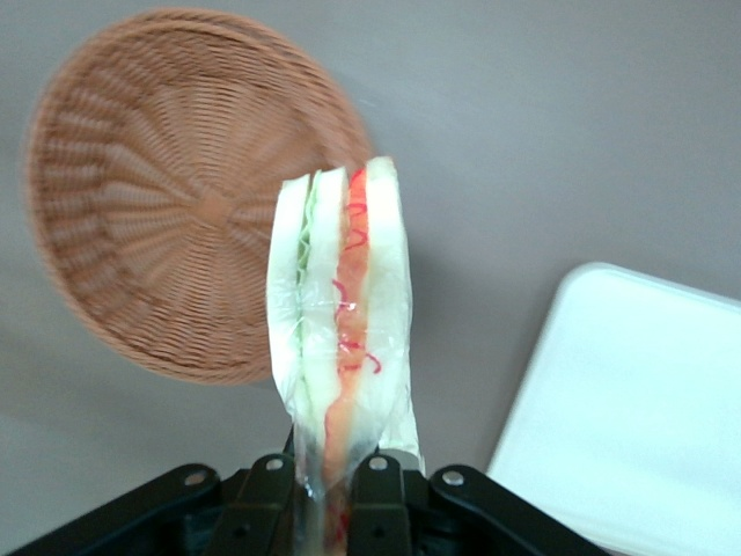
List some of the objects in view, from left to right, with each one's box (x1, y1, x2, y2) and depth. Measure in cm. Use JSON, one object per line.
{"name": "brown wicker basket", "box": [28, 9, 370, 383], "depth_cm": 39.4}
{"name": "white plastic tray", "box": [489, 264, 741, 556], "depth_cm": 42.5}

